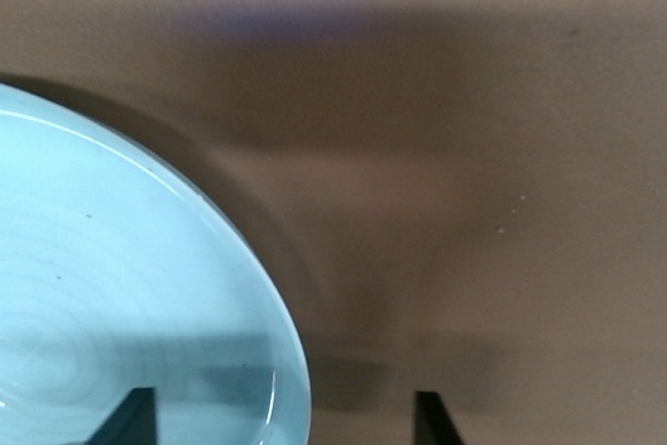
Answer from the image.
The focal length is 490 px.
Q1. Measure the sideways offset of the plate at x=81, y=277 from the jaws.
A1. Taken left-right from the claw, the plate at x=81, y=277 is located 6.3 cm left.

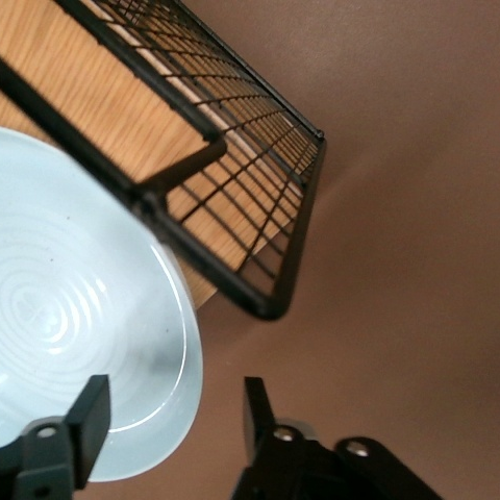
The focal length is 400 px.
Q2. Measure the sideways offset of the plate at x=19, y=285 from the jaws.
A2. Taken left-right from the claw, the plate at x=19, y=285 is located 7.8 cm left.

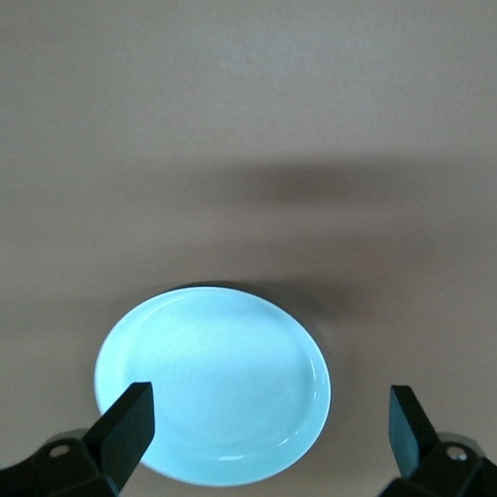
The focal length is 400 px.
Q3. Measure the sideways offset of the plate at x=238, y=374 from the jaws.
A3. Taken left-right from the claw, the plate at x=238, y=374 is located 4.0 cm left.

